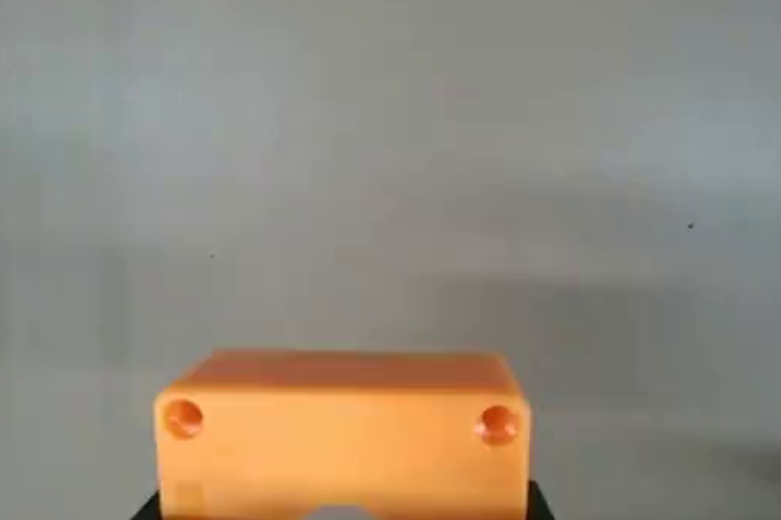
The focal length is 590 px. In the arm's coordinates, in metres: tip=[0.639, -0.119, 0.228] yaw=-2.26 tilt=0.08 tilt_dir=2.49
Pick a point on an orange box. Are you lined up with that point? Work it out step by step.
Orange box: at (269, 435)
Where the gripper would land: (354, 494)
Gap right in the image ≈ -0.014 m
Gap up in the image ≈ 0.031 m
Image right, in the arm's axes = (cos(yaw), sin(yaw)) = (cos(-2.26), sin(-2.26)) = (-0.636, -0.772)
Image up, in the arm's axes = (-sin(yaw), cos(yaw)) = (0.772, -0.636)
Move = gap right · image right + gap up · image up = -0.014 · (-0.636, -0.772) + 0.031 · (0.772, -0.636) = (0.033, -0.009) m
Goal = tip + move = (0.639, -0.119) + (0.033, -0.009) = (0.672, -0.128) m
Distance to move = √(0.033² + (-0.009)²) = 0.034 m
Lined up (within 0.02 m)? 0.034 ≥ 0.02, so no
